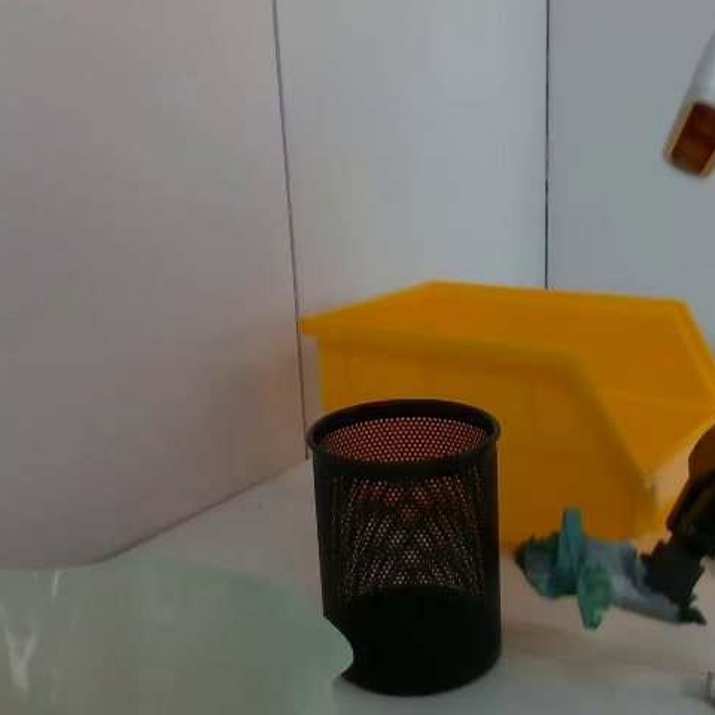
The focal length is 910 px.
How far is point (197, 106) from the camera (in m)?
0.530
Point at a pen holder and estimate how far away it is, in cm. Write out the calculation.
Location: (405, 544)
Edges: (318, 548), (497, 546)
Span in the image = sqrt((497 - 318)^2 + (548 - 546)^2) = 179 px
True span ≈ 7.6 cm
Distance from the camera = focal length * true span / span in the image = 910 * 7.6 / 179 = 38.6 cm
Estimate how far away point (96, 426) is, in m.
0.495
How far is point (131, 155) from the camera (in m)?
0.495
